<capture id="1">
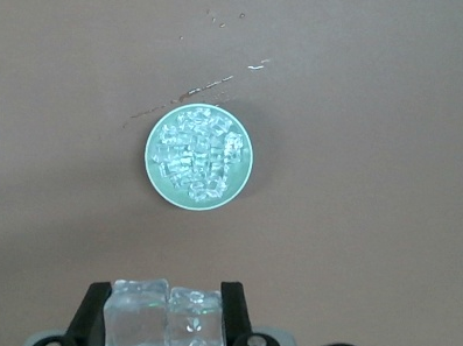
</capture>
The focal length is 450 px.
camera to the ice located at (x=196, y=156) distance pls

58.9 centimeters

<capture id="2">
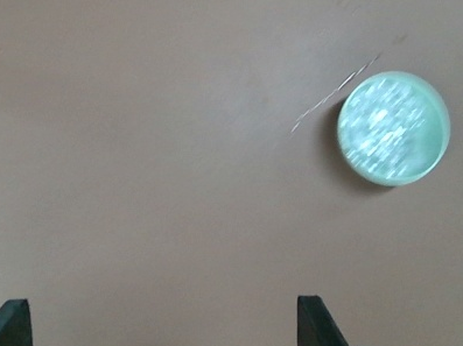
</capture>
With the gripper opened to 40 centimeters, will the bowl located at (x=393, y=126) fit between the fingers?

yes

